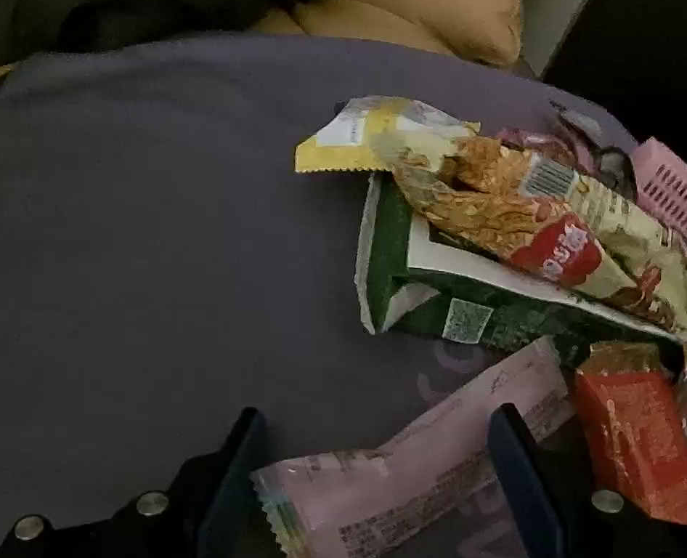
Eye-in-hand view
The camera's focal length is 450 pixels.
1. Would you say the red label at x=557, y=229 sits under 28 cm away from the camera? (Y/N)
Y
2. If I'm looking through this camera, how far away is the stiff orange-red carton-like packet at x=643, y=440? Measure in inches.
about 3.9 in
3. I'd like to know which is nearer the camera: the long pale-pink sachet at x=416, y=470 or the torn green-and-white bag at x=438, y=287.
the long pale-pink sachet
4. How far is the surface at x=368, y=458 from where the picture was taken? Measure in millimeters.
about 113 mm
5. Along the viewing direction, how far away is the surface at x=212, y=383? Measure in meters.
about 0.128 m
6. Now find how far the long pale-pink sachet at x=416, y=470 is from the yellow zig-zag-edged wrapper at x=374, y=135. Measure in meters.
about 0.108 m
